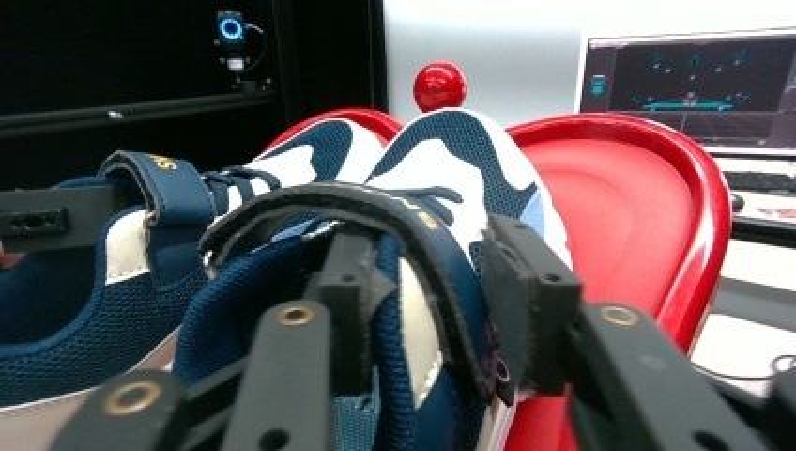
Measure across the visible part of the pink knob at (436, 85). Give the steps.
Physical size ≈ 3.0 cm
Edge pixels: (413, 90), (465, 81)
Size in pixels = √((465 - 413)² + (90 - 81)²) = 53 px
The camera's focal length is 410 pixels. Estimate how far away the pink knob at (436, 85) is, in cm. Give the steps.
Distance from the camera = focal length · physical size / size in pixels = 410 · 3.0 / 53 = 23.2 cm
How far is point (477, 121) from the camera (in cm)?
17.6
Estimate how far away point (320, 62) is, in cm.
138.7
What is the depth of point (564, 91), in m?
1.38
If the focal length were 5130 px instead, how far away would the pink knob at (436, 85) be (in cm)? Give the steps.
Distance from the camera = focal length · physical size / size in pixels = 5130 · 3.0 / 53 = 290.4 cm
